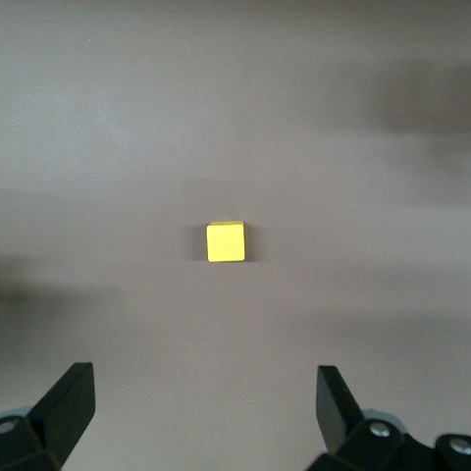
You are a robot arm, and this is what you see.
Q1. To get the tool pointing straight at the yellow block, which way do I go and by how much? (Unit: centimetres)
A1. 0.4 cm to the right; 2.0 cm up

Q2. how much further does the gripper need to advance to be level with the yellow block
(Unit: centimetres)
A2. 35.5 cm

